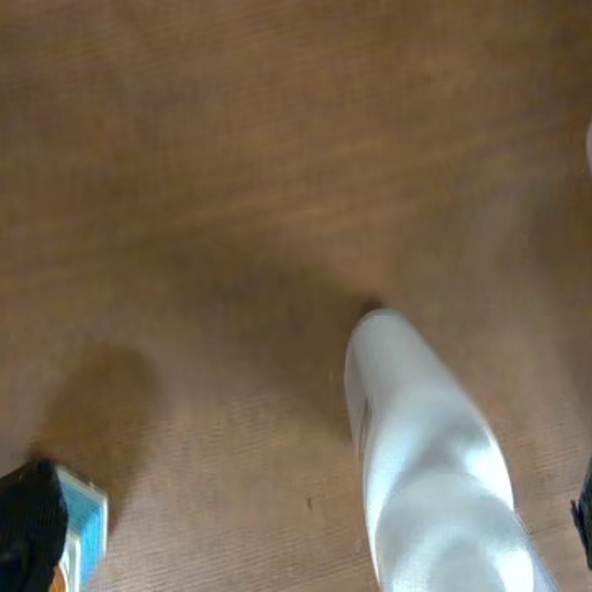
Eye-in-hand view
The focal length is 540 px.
gap between jaw tips and the white bottle seen at x=451, y=545 in centimeters?
2.4 centimetres
